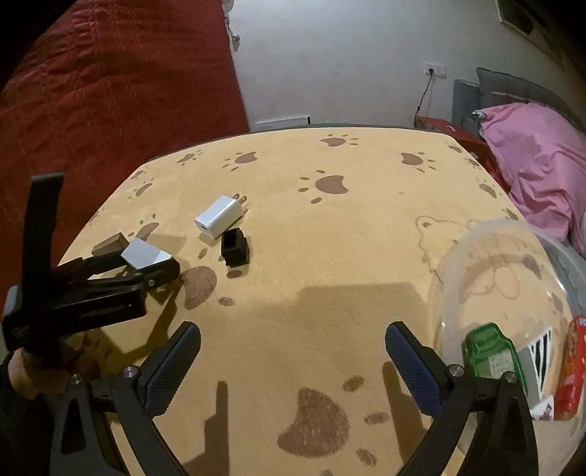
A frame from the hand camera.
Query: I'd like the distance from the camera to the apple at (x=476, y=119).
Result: No apple in view, so I can't say.
Query: Guess how far the surface at (x=441, y=169) is from the lens.
Result: I'd say 254 millimeters.
Query: Where in the image do you see a white block, and how far from the camera (in mm)?
Result: (x=145, y=253), 191 millimeters
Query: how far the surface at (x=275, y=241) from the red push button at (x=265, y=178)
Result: I can't find the red push button in this picture.
